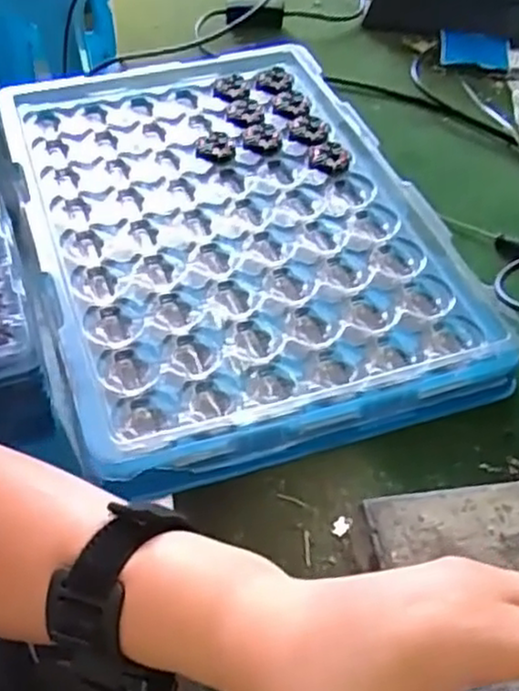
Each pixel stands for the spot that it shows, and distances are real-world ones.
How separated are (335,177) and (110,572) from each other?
1.240 feet

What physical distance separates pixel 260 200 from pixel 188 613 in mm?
351

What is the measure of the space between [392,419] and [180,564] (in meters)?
0.198

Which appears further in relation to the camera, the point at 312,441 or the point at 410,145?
the point at 410,145

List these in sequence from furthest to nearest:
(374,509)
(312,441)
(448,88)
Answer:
(448,88) → (312,441) → (374,509)

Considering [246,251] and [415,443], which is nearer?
[415,443]

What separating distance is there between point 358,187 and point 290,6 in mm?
316

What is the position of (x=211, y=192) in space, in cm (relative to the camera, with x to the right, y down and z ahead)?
(-3.7, -11.5, 53.4)

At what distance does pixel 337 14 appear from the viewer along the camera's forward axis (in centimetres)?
79.0

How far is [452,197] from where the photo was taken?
0.559m

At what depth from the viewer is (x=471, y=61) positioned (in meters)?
0.738

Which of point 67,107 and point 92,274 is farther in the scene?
point 67,107

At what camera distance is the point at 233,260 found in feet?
1.605

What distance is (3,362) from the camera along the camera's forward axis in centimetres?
64.8

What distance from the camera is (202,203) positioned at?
52.6 centimetres

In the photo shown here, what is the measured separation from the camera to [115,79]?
0.614m

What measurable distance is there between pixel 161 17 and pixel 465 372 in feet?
2.165

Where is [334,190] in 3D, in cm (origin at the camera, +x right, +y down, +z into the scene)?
(5.7, -11.9, 54.9)

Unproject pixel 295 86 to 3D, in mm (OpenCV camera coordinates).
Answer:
(31, -226, 626)

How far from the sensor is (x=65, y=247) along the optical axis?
47.9 cm

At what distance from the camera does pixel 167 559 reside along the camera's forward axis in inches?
10.53

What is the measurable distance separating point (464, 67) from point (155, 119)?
336 mm

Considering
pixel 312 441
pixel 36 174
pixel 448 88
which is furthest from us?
pixel 448 88
